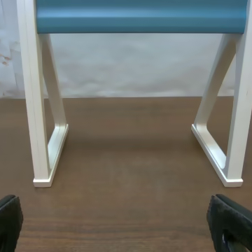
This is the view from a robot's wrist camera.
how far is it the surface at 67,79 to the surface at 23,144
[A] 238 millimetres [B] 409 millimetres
A
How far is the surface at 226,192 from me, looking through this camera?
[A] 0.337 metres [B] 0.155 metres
A
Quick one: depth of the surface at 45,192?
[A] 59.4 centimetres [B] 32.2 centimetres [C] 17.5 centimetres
B
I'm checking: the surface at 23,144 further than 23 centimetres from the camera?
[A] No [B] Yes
B
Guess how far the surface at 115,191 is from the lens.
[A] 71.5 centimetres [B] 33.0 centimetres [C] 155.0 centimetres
B
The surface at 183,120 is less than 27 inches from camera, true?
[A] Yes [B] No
A
